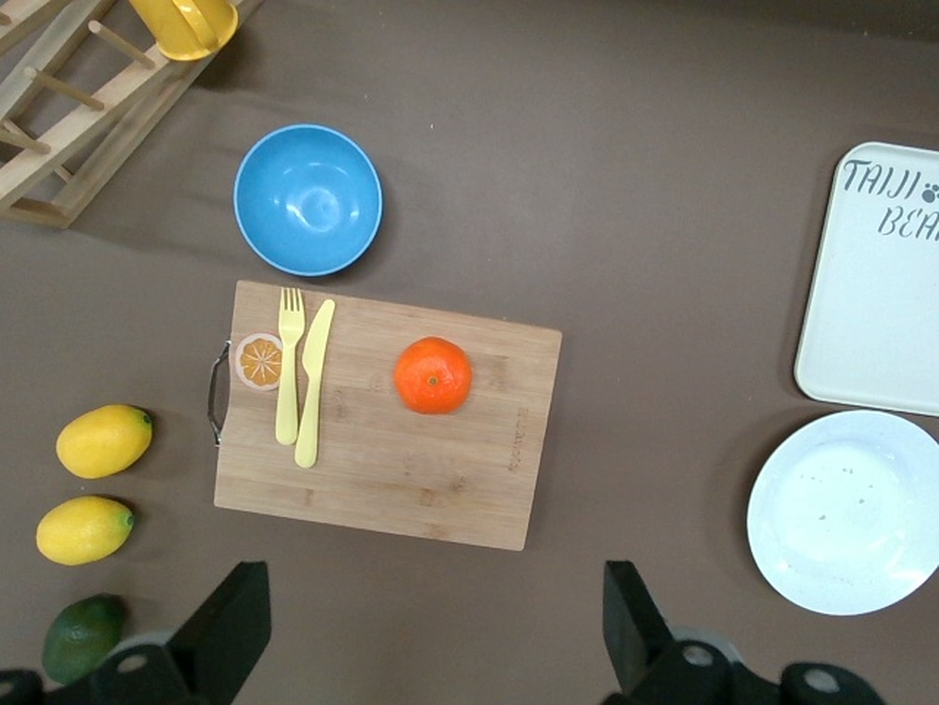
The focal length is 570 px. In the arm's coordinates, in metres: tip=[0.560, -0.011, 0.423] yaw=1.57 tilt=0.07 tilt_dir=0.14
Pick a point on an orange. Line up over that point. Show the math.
Orange: pixel (432, 370)
Where the gripper would land: (459, 363)
Gap right in the image ≈ -0.025 m
Gap up in the image ≈ -0.004 m
Image right, in the arm's axes = (cos(yaw), sin(yaw)) = (cos(1.57), sin(1.57)) = (0.001, 1.000)
Image up, in the arm's axes = (-sin(yaw), cos(yaw)) = (-1.000, 0.001)
Move = gap right × image right + gap up × image up = -0.025 × (0.001, 1.000) + (-0.004) × (-1.000, 0.001) = (0.004, -0.025) m
New position = tip + move = (0.560, -0.011) + (0.004, -0.025) = (0.564, -0.036) m
Distance to move = √(0.004² + (-0.025)²) = 0.025 m
Lined up to begin with (within 0.02 m)? 0.025 ≥ 0.02, so no
